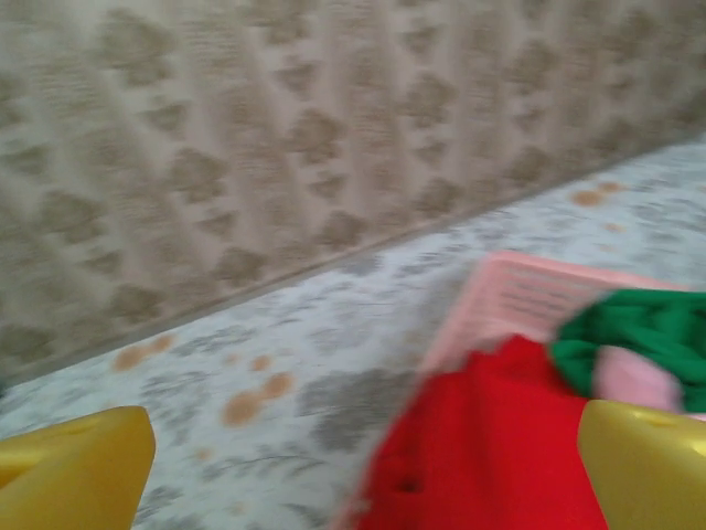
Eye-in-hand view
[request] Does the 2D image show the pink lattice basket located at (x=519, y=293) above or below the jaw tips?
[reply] Above
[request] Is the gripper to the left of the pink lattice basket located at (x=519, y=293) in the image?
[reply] Yes
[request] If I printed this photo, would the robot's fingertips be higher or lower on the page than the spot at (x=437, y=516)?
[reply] Higher
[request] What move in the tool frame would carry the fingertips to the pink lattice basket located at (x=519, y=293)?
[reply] Right: 14.9 cm, down: 12.7 cm and forward: 28.2 cm
